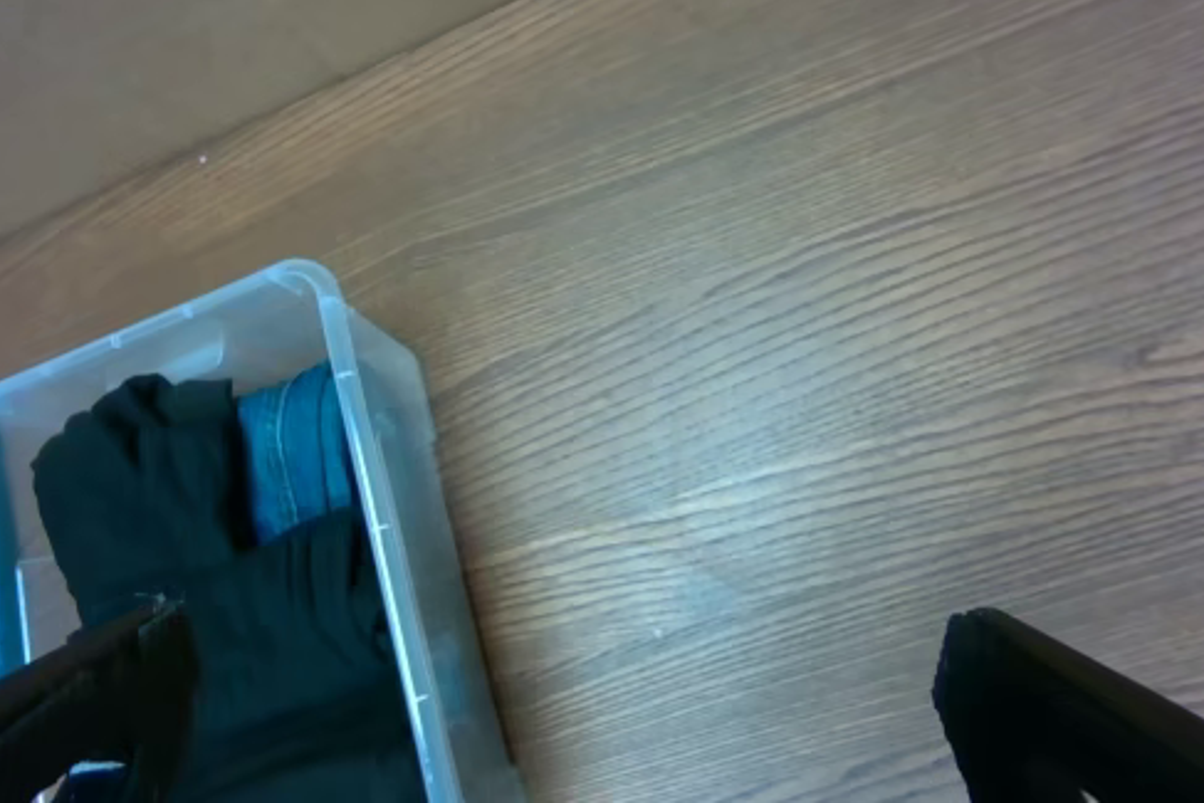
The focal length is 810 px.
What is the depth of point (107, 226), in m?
0.65
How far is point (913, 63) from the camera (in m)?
0.50
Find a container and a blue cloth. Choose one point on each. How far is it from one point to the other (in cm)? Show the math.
Container: at (268, 324), depth ≈ 46.6 cm
Blue cloth: at (290, 416), depth ≈ 47.1 cm
Offset in the image plane ≈ 5.5 cm
Depth offset = 47.1 − 46.6 = 0.5 cm
Distance = √(offset in the image plane² + depth offset²) = √(5.5² + 0.5²) = 5.5 cm
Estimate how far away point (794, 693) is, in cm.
44.6
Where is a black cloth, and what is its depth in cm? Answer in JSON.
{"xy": [302, 720], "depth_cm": 41.0}
